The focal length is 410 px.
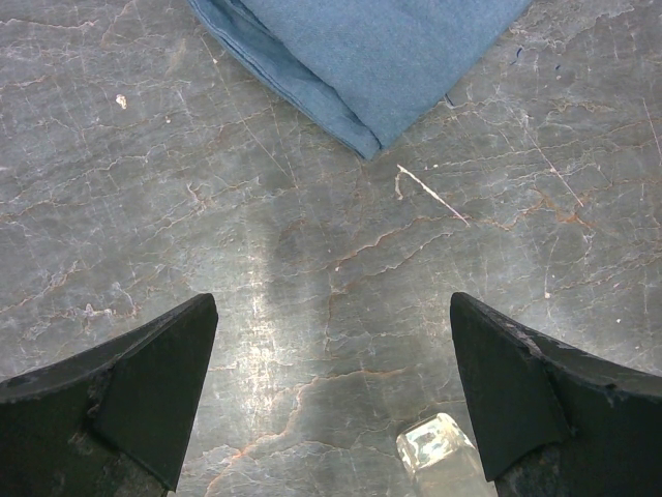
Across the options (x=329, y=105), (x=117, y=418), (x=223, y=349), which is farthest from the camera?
(x=223, y=349)

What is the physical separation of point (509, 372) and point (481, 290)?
0.212m

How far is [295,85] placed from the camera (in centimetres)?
26.3

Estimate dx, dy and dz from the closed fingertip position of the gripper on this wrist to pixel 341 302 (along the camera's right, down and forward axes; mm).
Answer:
(6, 21, 144)

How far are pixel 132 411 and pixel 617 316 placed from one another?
0.338m

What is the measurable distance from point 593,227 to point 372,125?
185 mm

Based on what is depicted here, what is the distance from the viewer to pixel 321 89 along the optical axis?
26.5 centimetres

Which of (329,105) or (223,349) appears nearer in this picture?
(329,105)

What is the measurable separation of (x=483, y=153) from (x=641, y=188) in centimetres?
12.7

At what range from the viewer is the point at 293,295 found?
0.292m

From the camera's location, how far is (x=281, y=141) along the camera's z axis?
0.945 feet

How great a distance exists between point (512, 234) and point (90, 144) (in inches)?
12.24

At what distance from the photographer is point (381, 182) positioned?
0.960ft

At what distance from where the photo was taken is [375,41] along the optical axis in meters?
0.259

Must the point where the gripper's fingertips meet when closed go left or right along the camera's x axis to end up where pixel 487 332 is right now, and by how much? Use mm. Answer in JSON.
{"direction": "right", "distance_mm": 44}

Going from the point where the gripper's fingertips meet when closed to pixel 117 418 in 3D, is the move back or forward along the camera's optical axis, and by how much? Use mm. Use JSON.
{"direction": "back", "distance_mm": 67}

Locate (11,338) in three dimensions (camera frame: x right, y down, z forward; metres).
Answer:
(-0.230, 0.064, 0.282)

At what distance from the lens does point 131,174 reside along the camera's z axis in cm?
28.3

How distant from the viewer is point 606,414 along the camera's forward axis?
0.063 meters

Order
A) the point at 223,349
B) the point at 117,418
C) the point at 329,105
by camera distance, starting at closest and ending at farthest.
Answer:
the point at 117,418 → the point at 329,105 → the point at 223,349

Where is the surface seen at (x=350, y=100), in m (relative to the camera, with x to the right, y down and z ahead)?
(0.008, -0.095, 0.262)

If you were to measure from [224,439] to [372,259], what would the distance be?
0.170m

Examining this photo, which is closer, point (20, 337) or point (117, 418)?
point (117, 418)

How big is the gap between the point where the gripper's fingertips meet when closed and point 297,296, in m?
0.146

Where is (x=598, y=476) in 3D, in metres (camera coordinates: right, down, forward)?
(0.045, 0.039, 0.068)

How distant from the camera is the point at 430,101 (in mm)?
273
